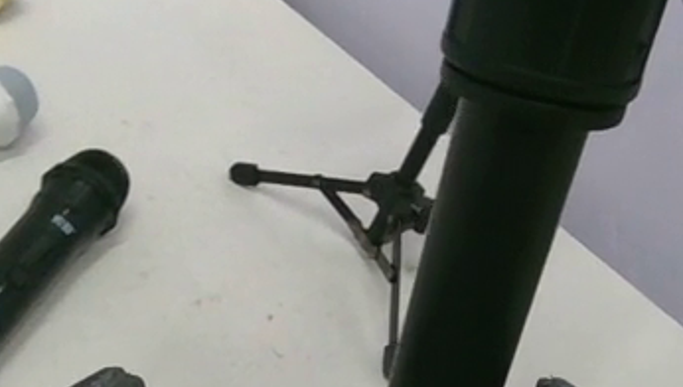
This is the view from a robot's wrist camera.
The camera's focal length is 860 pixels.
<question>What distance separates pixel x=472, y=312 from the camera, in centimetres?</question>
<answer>11.4 centimeters</answer>
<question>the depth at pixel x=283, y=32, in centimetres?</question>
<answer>82.7 centimeters</answer>
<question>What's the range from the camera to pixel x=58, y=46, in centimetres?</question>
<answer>68.2 centimeters</answer>
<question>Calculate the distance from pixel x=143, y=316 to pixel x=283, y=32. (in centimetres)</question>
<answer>39.7 centimeters</answer>
